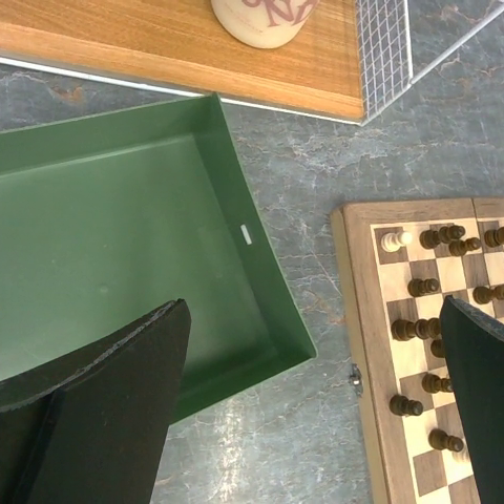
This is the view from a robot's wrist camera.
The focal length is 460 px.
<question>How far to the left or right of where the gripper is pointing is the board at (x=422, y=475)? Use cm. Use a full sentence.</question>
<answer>Seen from the wrist camera, the board at (x=422, y=475) is offset from the fingertips by 8.2 centimeters right.</answer>
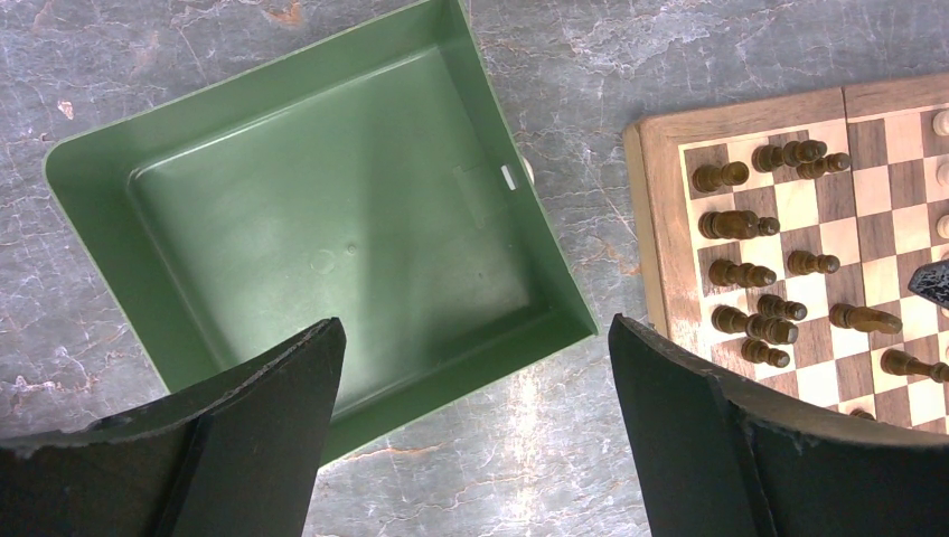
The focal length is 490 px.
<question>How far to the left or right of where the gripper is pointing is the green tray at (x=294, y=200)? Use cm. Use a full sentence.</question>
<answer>Seen from the wrist camera, the green tray at (x=294, y=200) is offset from the fingertips by 10.5 centimeters left.</answer>
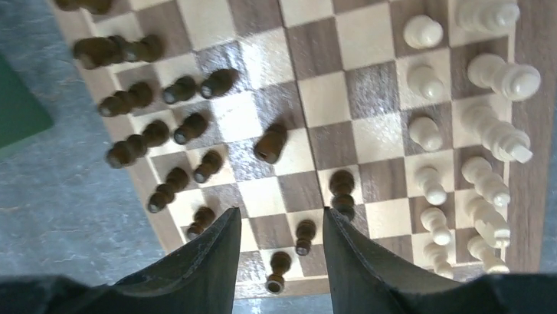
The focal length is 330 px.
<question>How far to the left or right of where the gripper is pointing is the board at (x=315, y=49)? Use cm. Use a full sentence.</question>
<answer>Seen from the wrist camera, the board at (x=315, y=49) is offset from the fingertips by 2.0 centimeters right.</answer>
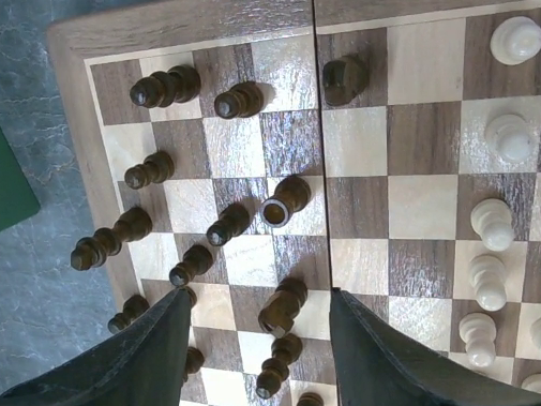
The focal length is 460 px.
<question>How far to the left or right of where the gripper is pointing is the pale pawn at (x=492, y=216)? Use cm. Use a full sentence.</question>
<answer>Seen from the wrist camera, the pale pawn at (x=492, y=216) is offset from the fingertips by 9.5 centimeters right.</answer>
